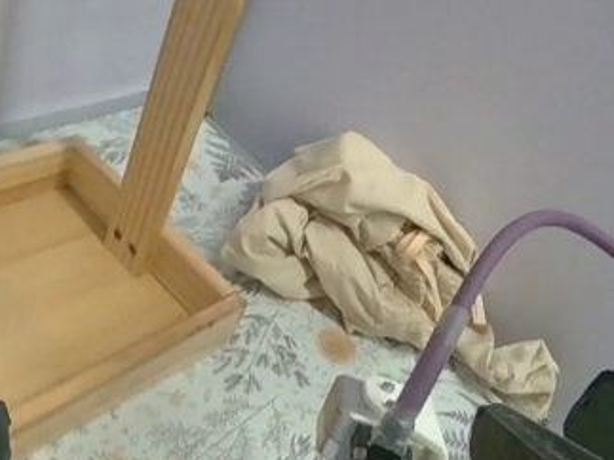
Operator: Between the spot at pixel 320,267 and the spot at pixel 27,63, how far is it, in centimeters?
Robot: 35.2 cm
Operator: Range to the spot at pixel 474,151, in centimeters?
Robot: 83.6 cm
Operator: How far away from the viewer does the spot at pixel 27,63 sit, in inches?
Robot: 31.8 in
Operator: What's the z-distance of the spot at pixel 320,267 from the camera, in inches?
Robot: 30.2 in
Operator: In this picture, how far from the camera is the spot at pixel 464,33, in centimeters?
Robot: 81.0 cm
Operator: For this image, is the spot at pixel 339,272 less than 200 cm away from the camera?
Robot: yes
